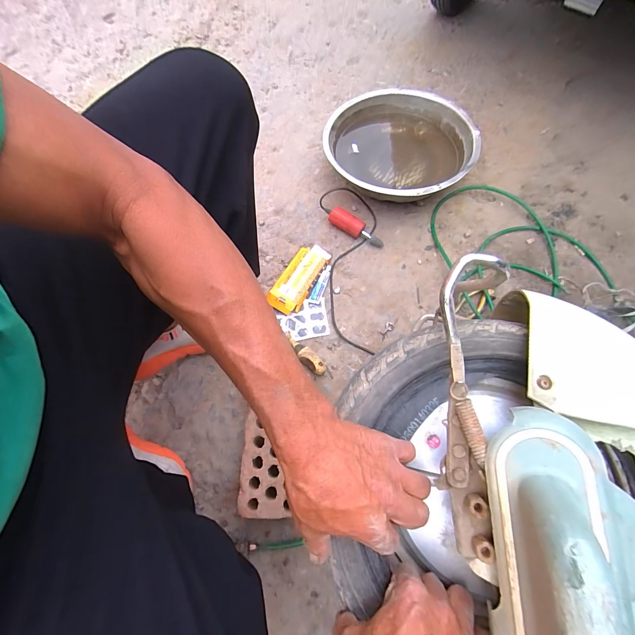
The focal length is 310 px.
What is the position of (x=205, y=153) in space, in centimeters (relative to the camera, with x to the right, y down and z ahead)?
(-13.0, -18.9, 36.4)

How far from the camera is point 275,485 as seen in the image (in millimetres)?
518

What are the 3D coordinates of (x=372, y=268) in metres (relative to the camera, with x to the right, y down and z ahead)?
(0.137, -0.121, 0.777)

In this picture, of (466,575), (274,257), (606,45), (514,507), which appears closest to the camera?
(514,507)

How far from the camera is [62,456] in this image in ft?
1.143

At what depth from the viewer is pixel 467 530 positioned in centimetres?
25.7

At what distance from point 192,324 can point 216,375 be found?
0.447 m

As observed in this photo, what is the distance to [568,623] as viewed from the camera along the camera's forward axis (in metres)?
0.164

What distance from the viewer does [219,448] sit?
624 millimetres

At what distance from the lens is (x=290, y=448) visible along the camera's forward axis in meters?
0.235

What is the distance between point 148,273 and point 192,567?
0.325 m

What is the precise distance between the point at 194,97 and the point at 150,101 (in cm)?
4.8

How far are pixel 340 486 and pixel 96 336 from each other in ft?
1.077

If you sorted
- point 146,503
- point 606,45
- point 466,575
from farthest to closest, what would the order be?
1. point 606,45
2. point 146,503
3. point 466,575

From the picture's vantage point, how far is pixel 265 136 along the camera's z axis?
95.7cm

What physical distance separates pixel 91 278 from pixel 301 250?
1.523 feet

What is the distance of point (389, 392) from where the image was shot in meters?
0.324

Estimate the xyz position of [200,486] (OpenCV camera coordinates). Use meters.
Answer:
(-0.222, 0.320, 0.594)

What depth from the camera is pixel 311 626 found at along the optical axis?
513mm

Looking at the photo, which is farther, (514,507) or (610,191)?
(610,191)

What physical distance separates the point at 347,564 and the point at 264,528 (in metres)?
0.337

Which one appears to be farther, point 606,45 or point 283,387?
point 606,45

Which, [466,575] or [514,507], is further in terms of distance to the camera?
[466,575]
